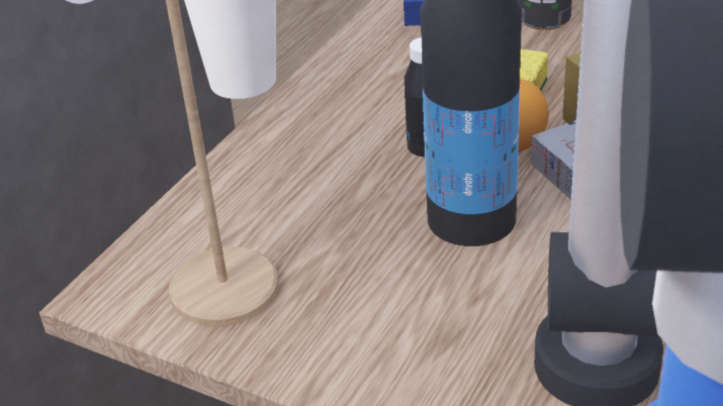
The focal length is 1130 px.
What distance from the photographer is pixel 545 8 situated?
1392 mm

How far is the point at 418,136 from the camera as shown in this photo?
3.942ft

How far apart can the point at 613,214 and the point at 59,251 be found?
0.970 m

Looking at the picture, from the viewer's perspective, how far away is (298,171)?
47.60 inches

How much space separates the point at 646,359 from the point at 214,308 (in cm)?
37.9

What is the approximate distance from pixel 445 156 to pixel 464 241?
98 millimetres

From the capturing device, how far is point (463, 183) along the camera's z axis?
1.048m

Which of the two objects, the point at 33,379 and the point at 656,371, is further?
the point at 33,379

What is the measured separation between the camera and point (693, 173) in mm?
269

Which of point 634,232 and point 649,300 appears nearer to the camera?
point 634,232

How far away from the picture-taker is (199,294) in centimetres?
104.1

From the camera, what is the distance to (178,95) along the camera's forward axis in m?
1.735

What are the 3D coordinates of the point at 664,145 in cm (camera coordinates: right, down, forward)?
(7.1, -1.3, 26.7)

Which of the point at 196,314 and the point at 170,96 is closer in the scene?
the point at 196,314

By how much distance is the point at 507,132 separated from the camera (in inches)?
40.40

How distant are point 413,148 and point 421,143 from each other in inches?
0.57

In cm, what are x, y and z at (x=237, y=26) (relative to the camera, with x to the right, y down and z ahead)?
(-8.7, -12.4, 79.7)

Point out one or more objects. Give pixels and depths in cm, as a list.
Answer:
- cup (233, 18): 79.2 cm
- block (414, 5): 142.7 cm
